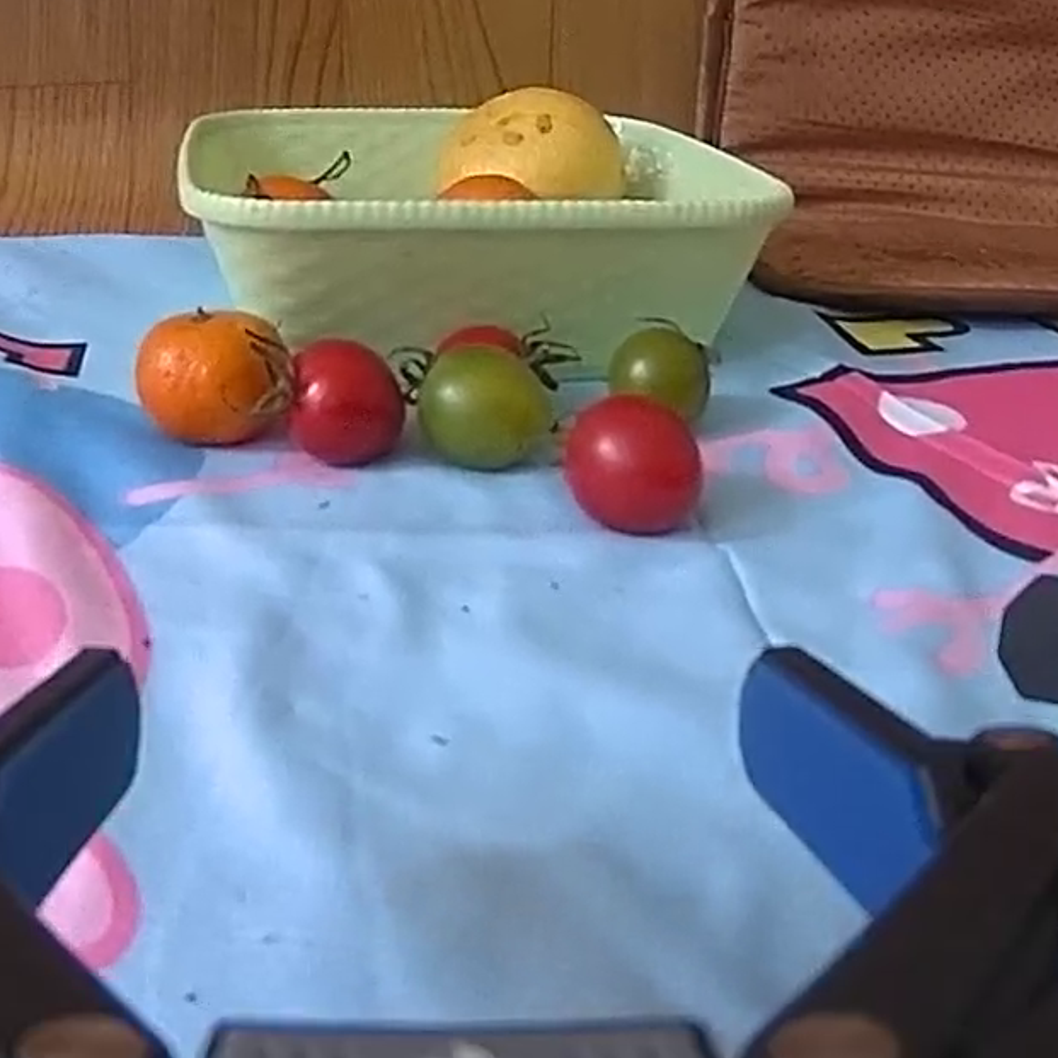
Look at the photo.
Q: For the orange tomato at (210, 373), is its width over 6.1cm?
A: nope
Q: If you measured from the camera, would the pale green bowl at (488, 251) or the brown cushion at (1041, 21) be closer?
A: the pale green bowl
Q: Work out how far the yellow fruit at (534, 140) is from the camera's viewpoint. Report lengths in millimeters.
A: about 421mm
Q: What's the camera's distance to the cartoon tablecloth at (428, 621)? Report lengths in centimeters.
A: about 24.1cm
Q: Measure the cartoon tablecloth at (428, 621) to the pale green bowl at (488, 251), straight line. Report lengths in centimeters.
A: about 11.5cm
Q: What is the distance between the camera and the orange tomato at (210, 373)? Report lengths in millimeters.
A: about 293mm
